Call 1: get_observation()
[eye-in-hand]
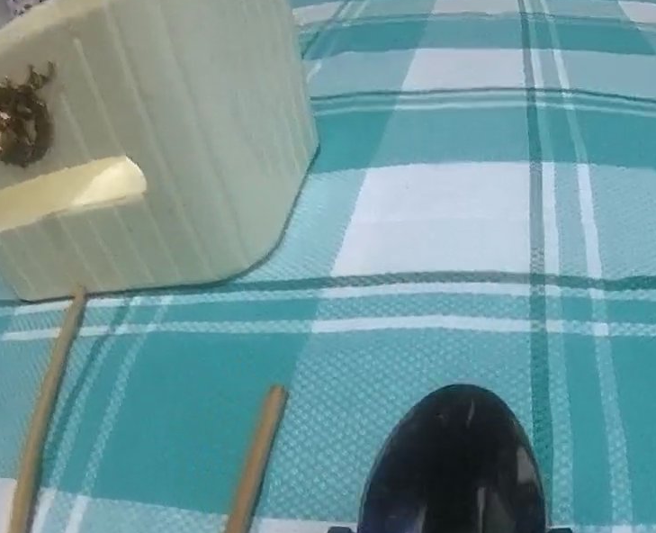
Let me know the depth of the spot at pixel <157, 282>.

231 millimetres

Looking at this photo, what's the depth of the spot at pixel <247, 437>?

166 millimetres

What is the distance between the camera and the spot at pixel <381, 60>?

377 millimetres

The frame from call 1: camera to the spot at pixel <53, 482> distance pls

171 millimetres

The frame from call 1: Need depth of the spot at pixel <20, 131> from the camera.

180 millimetres

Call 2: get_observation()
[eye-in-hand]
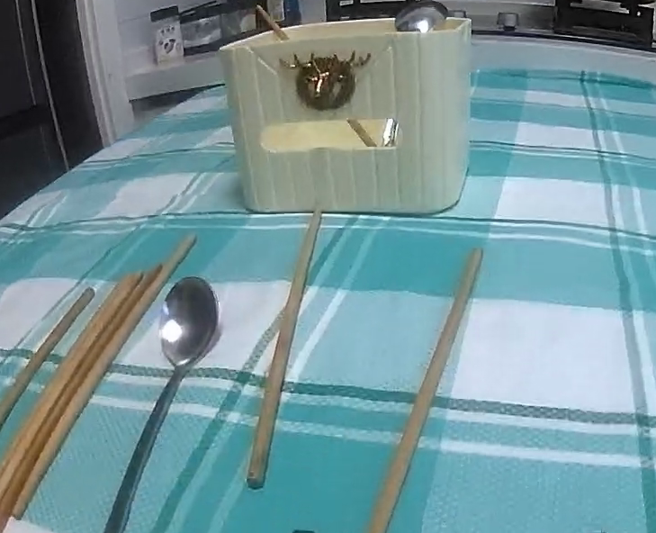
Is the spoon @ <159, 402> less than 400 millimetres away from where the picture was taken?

yes

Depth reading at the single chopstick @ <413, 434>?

194 millimetres

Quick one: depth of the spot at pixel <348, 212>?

381 millimetres

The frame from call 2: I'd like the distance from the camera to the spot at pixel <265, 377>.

239 millimetres

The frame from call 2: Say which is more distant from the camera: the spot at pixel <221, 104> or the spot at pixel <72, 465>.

the spot at pixel <221, 104>

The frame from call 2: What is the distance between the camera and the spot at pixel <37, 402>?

247 millimetres

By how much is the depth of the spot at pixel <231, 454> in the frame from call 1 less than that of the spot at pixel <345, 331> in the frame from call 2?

98 millimetres

